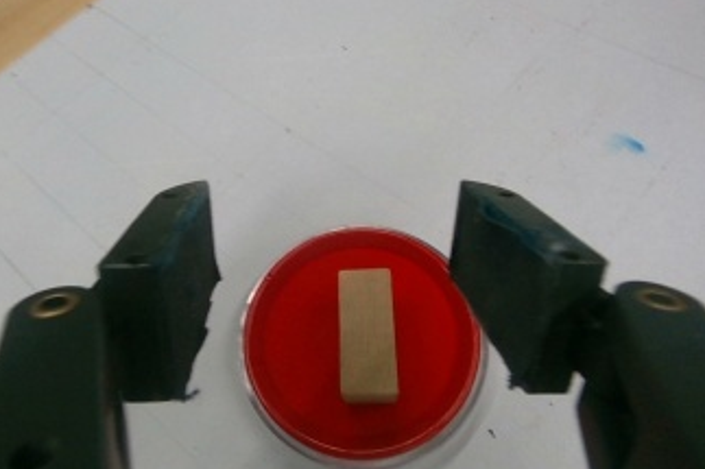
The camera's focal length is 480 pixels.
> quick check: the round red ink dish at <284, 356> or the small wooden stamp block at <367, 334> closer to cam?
Pretty sure it's the small wooden stamp block.
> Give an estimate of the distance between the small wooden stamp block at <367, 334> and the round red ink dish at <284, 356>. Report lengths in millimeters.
Straight line: 36mm.
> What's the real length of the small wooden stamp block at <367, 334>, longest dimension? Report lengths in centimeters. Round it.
4cm or so.
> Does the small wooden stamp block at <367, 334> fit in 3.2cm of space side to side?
yes
